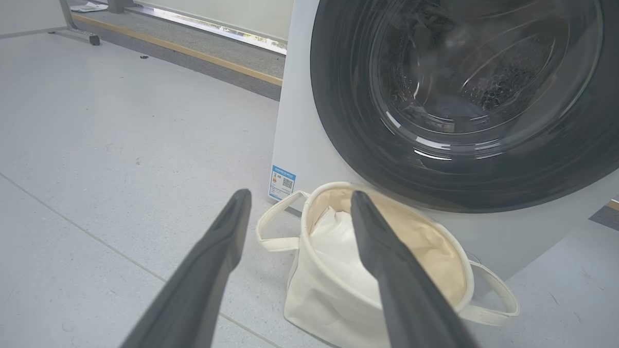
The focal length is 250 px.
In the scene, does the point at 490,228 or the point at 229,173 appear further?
the point at 229,173

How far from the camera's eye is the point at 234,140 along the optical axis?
0.97 meters

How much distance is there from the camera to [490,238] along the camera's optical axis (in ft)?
1.70

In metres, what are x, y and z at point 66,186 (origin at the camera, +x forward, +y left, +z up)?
(0.684, 0.687, -0.035)

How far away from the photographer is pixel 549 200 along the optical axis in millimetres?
389

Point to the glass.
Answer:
[467, 68]

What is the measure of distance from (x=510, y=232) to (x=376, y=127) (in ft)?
1.10

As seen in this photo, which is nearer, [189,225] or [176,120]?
[189,225]

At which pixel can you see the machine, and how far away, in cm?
[298,118], 53.9 cm

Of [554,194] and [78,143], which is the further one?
[78,143]

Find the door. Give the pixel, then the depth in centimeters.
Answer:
(340, 118), 46.4 centimeters

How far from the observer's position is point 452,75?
16.49 inches

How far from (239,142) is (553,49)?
0.88m

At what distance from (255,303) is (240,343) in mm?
76

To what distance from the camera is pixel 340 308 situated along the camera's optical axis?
393mm

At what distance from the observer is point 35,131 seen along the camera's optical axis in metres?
0.83

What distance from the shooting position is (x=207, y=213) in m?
0.70

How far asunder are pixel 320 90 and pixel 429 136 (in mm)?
227

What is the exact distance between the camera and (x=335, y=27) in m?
0.38

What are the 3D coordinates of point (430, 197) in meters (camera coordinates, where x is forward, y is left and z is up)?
(0.472, -0.225, -0.043)
